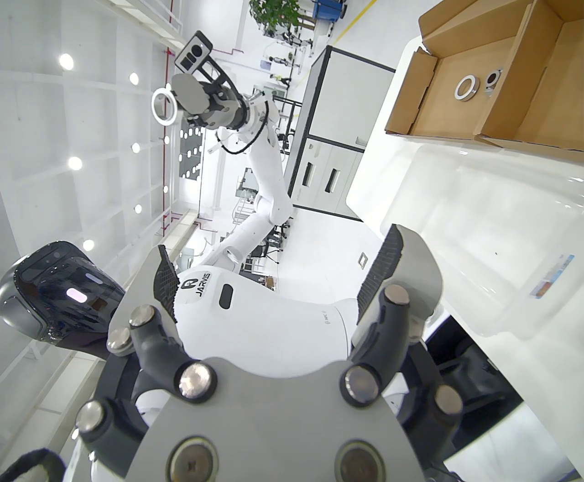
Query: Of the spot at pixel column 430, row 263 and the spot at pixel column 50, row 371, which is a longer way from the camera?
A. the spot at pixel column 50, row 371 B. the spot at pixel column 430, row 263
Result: A. the spot at pixel column 50, row 371
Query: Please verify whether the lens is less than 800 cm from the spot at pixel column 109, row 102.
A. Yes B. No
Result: A. Yes
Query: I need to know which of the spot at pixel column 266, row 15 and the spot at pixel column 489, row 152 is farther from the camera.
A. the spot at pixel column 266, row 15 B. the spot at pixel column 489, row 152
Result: A. the spot at pixel column 266, row 15
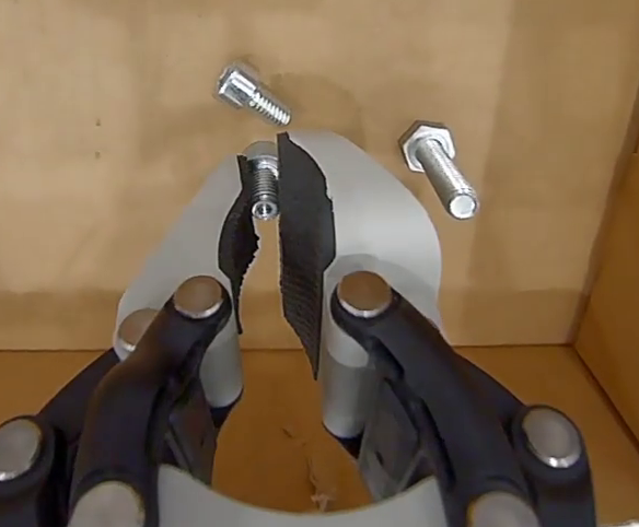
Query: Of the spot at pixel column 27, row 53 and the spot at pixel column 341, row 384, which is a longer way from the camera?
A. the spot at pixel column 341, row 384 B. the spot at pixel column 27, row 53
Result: B. the spot at pixel column 27, row 53
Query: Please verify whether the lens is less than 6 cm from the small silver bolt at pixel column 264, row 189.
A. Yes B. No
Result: B. No
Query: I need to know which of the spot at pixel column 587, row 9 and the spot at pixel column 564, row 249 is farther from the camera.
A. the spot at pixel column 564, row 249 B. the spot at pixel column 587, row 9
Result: A. the spot at pixel column 564, row 249
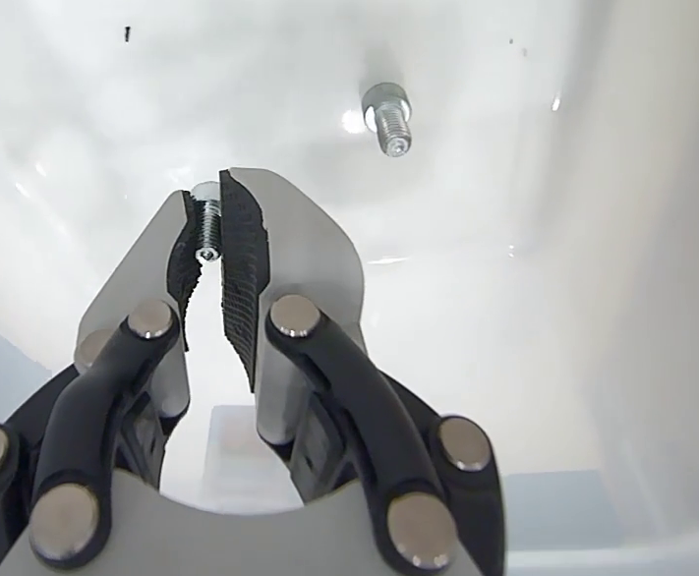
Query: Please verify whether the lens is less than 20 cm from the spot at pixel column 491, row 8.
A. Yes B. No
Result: A. Yes
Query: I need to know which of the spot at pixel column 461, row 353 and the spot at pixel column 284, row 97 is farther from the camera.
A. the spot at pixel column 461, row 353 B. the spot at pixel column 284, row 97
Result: A. the spot at pixel column 461, row 353
